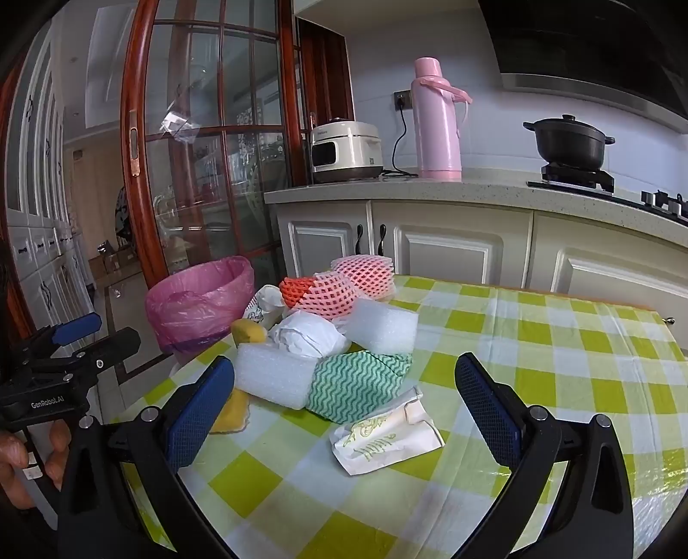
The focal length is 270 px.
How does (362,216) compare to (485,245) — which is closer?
(485,245)

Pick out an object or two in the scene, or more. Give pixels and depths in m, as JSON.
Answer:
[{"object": "green-striped cloth", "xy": [357, 381], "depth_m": 0.265}]

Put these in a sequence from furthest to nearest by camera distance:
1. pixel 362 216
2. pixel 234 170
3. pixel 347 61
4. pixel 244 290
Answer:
pixel 347 61
pixel 234 170
pixel 362 216
pixel 244 290

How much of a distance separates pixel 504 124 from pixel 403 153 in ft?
1.545

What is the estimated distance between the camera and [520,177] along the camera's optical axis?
805 millimetres

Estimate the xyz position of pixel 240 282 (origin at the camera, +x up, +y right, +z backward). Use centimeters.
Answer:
(0.3, -19.3, -45.8)

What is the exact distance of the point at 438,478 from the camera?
0.169 m

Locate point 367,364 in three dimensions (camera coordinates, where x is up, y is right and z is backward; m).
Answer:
(-0.086, 0.023, -0.275)

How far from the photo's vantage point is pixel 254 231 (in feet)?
3.257

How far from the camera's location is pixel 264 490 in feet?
0.572

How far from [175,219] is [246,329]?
2.151 feet

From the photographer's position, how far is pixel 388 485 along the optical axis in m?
0.173

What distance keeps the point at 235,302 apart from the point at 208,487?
12.59 inches

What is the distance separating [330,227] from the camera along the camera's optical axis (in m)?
0.742

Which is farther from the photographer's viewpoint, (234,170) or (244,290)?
(234,170)

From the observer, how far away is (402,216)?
0.594 m

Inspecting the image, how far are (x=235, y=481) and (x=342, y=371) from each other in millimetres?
162

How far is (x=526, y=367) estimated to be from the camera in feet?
0.857
